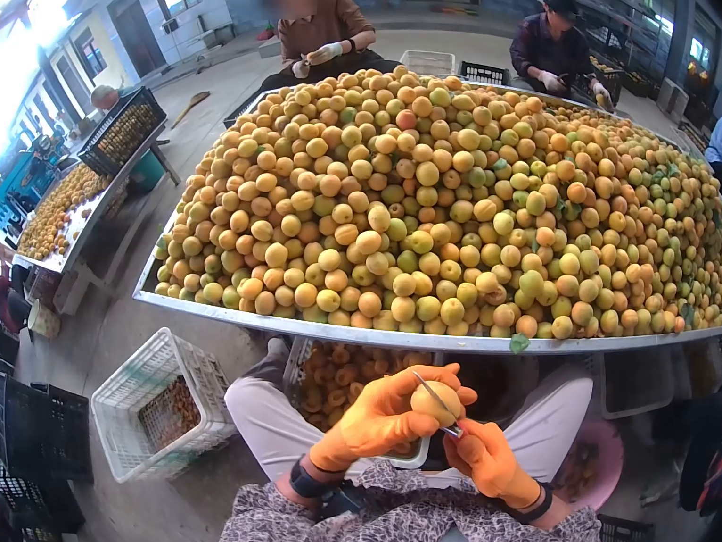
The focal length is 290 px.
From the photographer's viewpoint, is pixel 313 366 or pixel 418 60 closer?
pixel 313 366

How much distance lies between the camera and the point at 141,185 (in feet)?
4.69

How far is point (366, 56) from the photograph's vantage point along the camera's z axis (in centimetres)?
112.0

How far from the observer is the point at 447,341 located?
1.511 ft

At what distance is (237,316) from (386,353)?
379 mm

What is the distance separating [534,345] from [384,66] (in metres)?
1.30

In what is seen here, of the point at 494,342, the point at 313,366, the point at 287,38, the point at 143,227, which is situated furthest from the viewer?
the point at 143,227

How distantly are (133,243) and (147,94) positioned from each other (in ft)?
2.70

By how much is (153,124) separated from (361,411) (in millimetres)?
1678

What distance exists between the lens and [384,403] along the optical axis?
0.24 metres

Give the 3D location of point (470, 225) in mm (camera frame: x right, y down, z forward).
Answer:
(222, -90, 551)

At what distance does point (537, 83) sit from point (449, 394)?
1.38 meters

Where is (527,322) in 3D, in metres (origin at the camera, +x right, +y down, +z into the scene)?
(0.293, 0.092, 0.444)

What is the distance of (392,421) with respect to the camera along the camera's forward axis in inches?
9.09

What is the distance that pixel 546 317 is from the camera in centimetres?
46.5

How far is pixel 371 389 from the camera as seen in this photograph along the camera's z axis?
24.7 centimetres

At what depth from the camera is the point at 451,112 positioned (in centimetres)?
55.7

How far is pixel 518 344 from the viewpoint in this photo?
43.0 centimetres

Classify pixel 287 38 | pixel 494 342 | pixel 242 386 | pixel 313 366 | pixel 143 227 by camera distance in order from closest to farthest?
1. pixel 494 342
2. pixel 242 386
3. pixel 313 366
4. pixel 287 38
5. pixel 143 227

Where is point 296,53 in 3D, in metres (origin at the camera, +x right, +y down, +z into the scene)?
(-0.310, -1.056, 1.083)

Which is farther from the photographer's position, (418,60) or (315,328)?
(418,60)

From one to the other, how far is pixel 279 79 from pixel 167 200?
3.365 ft
